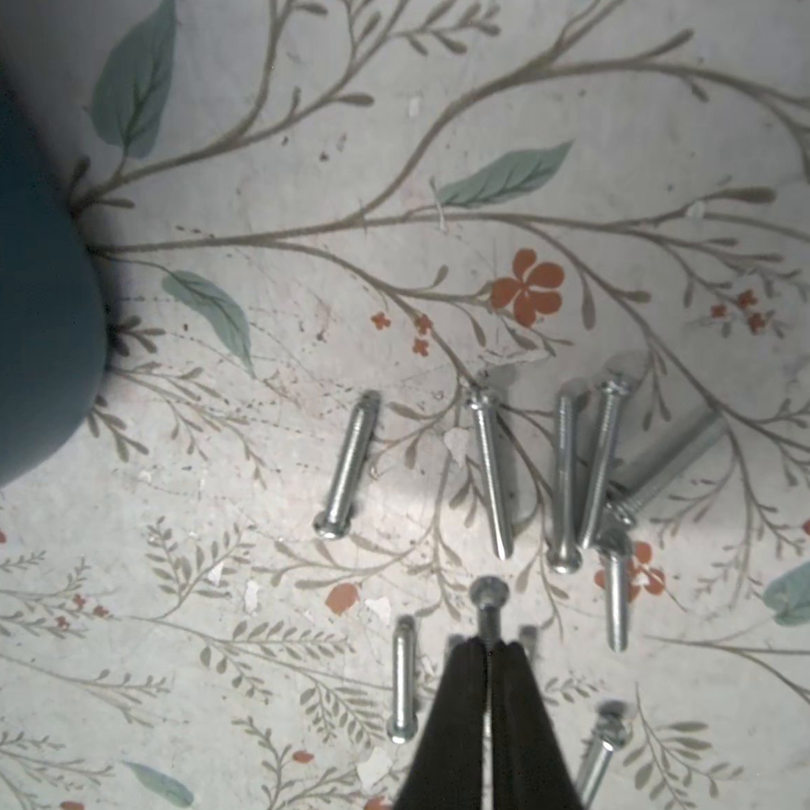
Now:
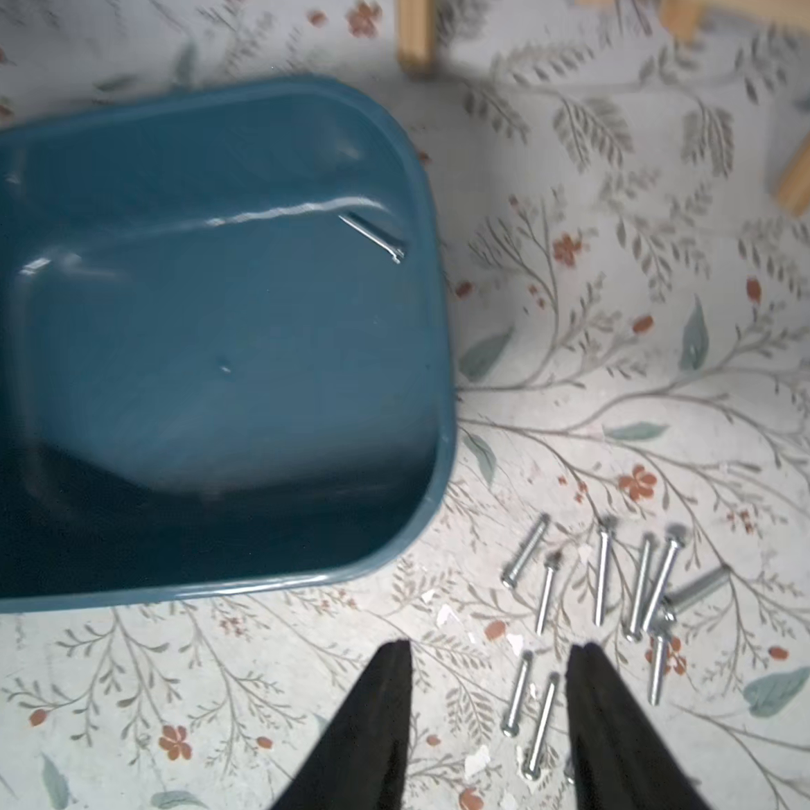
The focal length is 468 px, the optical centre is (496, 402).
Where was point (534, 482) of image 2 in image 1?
[329, 338]
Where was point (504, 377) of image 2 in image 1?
[196, 125]
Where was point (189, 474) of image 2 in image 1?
out of view
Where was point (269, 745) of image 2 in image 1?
[80, 808]
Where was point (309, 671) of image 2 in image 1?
[86, 713]
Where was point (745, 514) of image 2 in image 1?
[747, 298]
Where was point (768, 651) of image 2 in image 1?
[802, 528]
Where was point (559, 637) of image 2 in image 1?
[449, 586]
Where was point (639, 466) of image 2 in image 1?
[524, 254]
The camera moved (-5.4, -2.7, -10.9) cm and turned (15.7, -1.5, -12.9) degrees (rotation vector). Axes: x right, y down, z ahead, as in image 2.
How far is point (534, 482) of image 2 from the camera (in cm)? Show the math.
Match in image 1: (329, 338)
Lens distortion: small
Corrected for the turn = (329, 338) rotated by (-15.7, 1.5, 12.9) degrees = (348, 432)
Parallax in x = 348 - 534 = -186 px
Pixels from centre = 348 - 496 = -148 px
Depth = (focal length * move right - pixels from centre * move ahead) / parallax = (468 * (-5.4) - (-148) * (-10.9)) / (-186) = (-2527.2 - 1613.2) / (-186) = -4140.4 / (-186) = 22.3 cm
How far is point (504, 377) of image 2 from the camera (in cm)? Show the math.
Match in image 1: (196, 125)
Lens distortion: small, but non-square pixels can throw off triangulation
Depth ~ 22.2 cm
